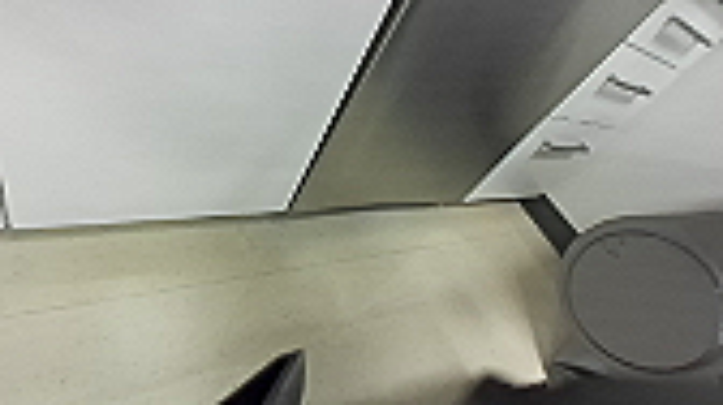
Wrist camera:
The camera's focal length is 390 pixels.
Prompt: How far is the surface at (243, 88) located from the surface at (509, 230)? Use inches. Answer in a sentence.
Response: The surface at (243, 88) and the surface at (509, 230) sit about 47.0 inches from each other.

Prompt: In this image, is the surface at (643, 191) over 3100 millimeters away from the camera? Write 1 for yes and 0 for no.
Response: 0

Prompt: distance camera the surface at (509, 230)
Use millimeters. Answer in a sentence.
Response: The range from the camera to the surface at (509, 230) is 1478 millimeters.

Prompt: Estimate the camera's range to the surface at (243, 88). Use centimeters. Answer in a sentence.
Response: The camera sees the surface at (243, 88) at a depth of 57.8 centimeters.

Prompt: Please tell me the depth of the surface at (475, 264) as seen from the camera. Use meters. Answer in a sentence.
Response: From the viewpoint of this photo, the surface at (475, 264) is 1.242 meters away.

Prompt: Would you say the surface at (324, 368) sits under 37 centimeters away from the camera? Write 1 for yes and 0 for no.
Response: 0

